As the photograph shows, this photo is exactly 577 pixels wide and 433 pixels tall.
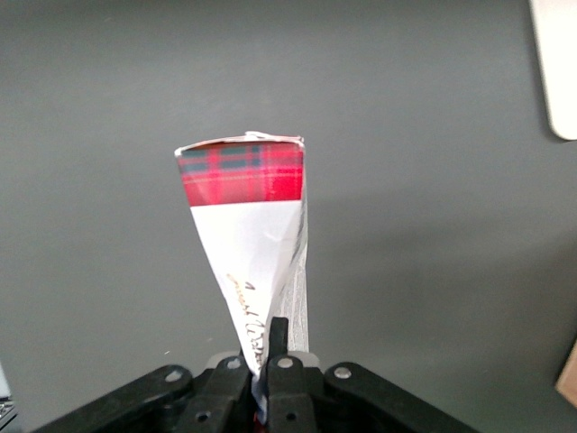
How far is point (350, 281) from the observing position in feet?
1.933

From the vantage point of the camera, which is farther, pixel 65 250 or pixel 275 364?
pixel 65 250

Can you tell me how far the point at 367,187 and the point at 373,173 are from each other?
23mm

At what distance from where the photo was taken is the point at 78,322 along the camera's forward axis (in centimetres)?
61.6

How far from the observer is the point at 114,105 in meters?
0.545

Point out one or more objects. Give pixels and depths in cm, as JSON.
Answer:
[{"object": "red cookie box", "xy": [248, 226], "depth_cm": 12.7}]

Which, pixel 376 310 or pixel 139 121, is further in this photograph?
pixel 376 310

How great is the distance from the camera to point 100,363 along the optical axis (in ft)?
2.068

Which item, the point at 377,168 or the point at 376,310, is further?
the point at 376,310

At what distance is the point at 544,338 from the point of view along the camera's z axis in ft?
1.961

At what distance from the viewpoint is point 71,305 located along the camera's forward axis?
2.004 feet

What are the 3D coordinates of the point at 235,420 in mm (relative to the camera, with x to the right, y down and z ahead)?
(-15, 53, 92)

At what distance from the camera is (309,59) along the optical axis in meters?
0.526

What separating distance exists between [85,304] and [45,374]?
16.5 cm

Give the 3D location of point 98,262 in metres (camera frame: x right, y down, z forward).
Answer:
(-0.329, 0.071, 0.595)

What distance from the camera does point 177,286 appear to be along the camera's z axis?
1.964ft

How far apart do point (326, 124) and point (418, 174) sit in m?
0.166

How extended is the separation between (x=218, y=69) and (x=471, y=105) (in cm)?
39.1
